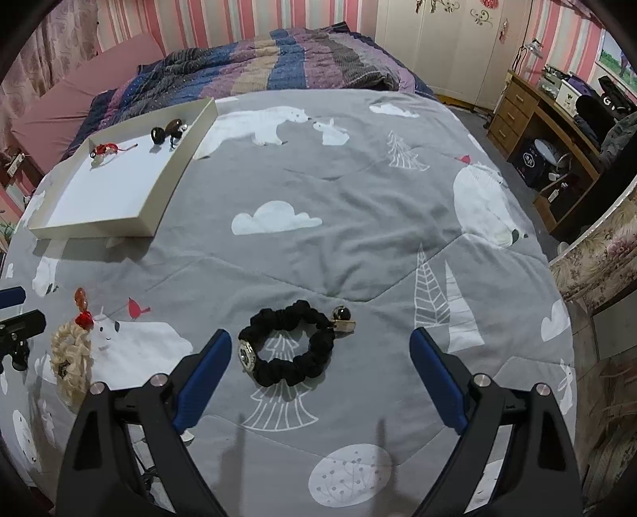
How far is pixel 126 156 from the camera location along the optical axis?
0.927 ft

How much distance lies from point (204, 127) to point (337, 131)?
0.186 meters

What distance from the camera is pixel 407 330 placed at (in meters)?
0.174

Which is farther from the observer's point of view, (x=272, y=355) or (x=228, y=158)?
(x=228, y=158)

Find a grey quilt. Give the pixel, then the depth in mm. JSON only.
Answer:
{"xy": [339, 191], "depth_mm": 235}

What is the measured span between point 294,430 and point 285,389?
0.103ft

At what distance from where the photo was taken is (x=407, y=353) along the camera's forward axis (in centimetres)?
16.6

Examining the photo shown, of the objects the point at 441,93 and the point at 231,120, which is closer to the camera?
the point at 231,120

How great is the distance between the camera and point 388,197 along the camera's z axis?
9.12 inches

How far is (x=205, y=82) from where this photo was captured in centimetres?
89.5

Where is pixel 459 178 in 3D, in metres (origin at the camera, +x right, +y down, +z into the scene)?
(0.172, -0.101, 0.251)

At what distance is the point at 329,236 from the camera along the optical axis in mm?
211

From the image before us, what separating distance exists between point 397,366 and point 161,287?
207 mm

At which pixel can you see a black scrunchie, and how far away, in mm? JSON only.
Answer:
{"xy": [290, 350], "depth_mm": 167}

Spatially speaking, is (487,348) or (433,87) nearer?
(487,348)

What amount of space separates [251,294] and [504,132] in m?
2.373

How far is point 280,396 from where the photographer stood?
0.151 metres

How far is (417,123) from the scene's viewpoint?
306 millimetres

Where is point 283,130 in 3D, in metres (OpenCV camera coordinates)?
(-0.045, -0.170, 0.284)
